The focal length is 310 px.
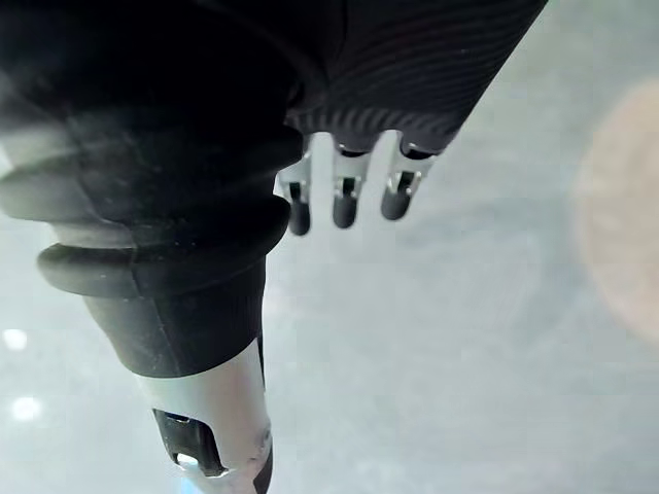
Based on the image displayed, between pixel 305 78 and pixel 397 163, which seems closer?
pixel 305 78

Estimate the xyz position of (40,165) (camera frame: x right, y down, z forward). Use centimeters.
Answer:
(-4.2, -1.4, 4.6)

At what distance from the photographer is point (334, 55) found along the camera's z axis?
6.0 centimetres

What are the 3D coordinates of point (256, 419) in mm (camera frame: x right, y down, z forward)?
(-18, 43, 83)

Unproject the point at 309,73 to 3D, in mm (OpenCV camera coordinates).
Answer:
(-3, -36, 61)

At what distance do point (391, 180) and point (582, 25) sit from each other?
30.3cm

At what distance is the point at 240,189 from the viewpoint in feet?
0.18

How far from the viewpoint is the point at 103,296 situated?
0.177ft

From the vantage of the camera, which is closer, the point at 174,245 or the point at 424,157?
the point at 174,245

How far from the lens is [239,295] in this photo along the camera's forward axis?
6.5cm

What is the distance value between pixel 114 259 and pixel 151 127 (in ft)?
0.08

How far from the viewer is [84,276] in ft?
0.17

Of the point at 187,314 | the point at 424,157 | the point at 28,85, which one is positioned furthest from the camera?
the point at 424,157

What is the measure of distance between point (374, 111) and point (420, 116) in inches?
0.51

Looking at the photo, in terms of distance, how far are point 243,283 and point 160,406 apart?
34mm

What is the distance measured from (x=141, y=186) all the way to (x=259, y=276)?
29 millimetres

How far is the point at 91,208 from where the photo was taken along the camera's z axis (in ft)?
0.16

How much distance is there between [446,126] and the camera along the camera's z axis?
8.7 cm

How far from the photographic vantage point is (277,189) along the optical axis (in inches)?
7.15

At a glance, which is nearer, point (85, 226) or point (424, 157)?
point (85, 226)

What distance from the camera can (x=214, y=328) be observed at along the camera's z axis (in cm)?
6.3

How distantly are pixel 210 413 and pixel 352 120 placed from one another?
8.1cm

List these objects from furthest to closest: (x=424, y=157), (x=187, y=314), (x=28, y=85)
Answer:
(x=424, y=157)
(x=187, y=314)
(x=28, y=85)
